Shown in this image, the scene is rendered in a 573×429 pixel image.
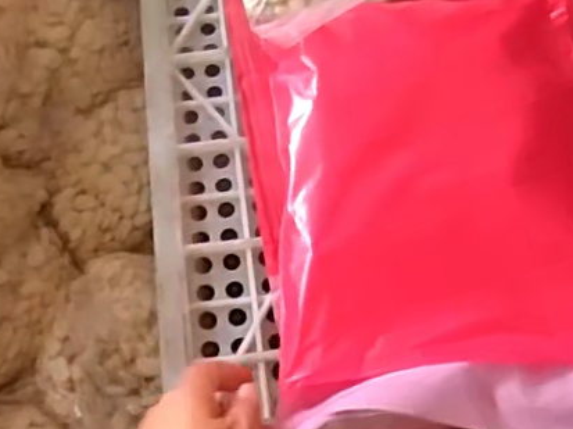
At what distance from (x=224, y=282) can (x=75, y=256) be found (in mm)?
224

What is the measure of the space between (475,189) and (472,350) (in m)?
0.103

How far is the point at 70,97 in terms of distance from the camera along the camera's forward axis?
0.698m

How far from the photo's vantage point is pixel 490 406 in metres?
0.445

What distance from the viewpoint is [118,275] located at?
0.648 metres

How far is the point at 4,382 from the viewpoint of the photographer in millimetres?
672

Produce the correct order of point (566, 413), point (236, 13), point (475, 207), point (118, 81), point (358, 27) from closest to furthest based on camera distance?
point (566, 413) → point (475, 207) → point (358, 27) → point (236, 13) → point (118, 81)

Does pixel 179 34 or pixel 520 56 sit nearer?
pixel 520 56

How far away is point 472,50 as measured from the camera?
55.7 cm

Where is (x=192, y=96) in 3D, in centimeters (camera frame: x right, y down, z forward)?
(-7.1, -8.8, 61.0)

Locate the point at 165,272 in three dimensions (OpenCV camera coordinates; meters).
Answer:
(-0.080, 0.039, 0.540)

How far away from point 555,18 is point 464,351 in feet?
0.922

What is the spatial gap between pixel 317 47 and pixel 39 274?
0.308 metres

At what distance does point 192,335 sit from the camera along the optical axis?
20.53 inches

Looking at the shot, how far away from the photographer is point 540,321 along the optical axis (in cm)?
48.1

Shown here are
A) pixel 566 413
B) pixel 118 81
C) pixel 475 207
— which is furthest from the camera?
pixel 118 81

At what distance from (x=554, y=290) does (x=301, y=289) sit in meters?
0.155

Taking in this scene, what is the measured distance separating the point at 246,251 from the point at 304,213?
69 millimetres

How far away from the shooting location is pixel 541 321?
1.580ft

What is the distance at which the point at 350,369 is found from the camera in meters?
0.455

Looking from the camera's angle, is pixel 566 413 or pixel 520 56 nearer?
pixel 566 413

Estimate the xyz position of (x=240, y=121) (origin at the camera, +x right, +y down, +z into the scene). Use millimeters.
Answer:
(-33, -68, 592)
